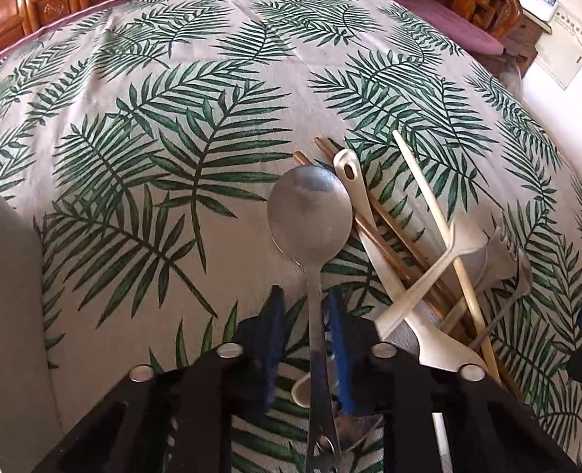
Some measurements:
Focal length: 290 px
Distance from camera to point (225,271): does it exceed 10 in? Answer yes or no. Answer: No
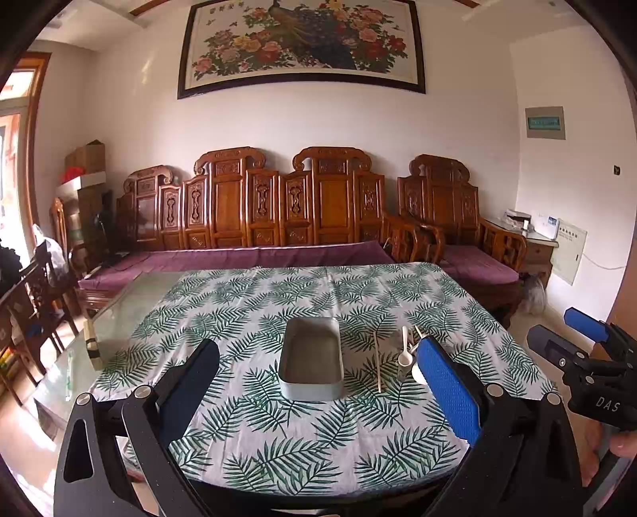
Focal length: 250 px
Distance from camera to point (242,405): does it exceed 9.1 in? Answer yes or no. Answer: Yes
